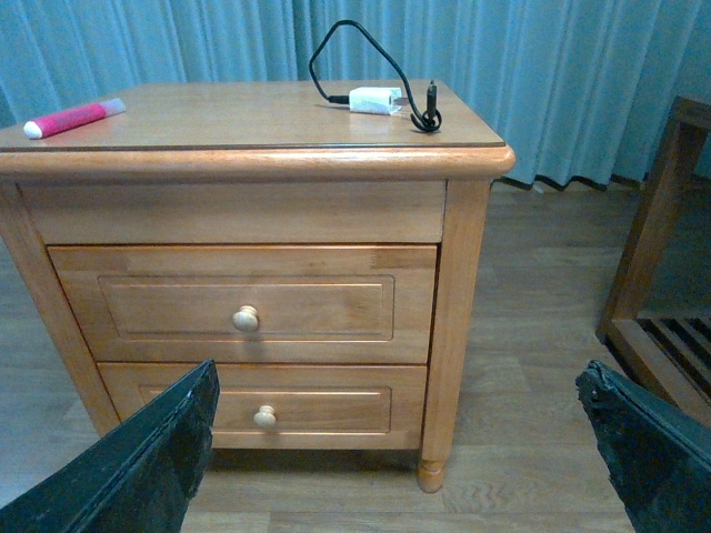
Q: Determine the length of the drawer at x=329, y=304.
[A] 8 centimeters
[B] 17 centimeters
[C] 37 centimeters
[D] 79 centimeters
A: C
